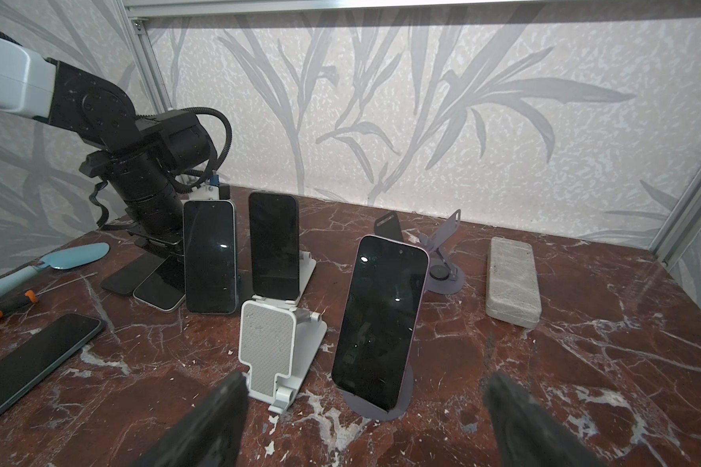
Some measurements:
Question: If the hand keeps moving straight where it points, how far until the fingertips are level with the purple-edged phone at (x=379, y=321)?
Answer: Close to 12.9 centimetres.

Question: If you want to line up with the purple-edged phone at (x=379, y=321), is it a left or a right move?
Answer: My answer: right.

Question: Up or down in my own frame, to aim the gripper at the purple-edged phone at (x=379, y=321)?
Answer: Shift down.

